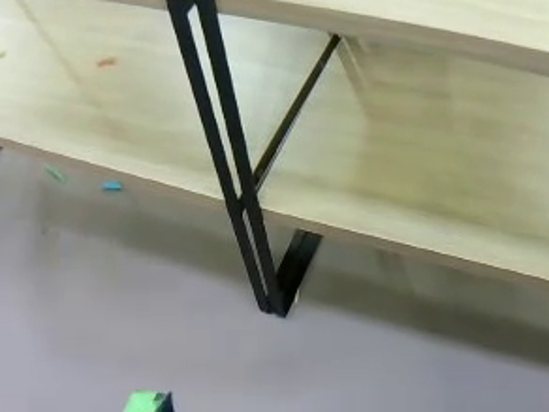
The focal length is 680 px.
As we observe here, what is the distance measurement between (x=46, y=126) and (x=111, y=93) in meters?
0.064

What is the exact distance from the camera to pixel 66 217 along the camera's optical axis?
70.5 cm

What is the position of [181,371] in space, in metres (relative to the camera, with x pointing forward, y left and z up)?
(0.584, 0.084, -0.144)

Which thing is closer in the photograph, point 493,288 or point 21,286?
point 493,288

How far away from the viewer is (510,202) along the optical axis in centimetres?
45.0

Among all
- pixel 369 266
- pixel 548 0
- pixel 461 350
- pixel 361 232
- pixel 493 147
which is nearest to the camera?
pixel 548 0

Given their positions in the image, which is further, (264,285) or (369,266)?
(369,266)

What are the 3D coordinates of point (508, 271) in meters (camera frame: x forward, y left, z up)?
(0.419, -0.150, -0.042)

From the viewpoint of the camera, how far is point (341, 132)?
510 mm

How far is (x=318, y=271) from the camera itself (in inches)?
24.66

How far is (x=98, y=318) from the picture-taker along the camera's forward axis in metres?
0.628

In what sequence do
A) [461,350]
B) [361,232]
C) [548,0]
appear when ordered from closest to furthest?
[548,0] < [361,232] < [461,350]

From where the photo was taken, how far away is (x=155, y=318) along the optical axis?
24.36 inches

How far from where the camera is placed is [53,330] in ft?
2.056

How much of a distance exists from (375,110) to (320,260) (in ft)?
0.568

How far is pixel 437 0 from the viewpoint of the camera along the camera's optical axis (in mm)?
310

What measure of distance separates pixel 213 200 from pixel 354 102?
13.6cm

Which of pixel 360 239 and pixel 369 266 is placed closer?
pixel 360 239

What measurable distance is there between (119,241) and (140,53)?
19.2cm

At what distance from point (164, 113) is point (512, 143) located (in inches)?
10.83

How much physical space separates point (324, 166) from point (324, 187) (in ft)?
0.063

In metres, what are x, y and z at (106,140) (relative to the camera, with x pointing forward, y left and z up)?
(0.539, 0.137, 0.053)

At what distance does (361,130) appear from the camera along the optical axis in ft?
1.669
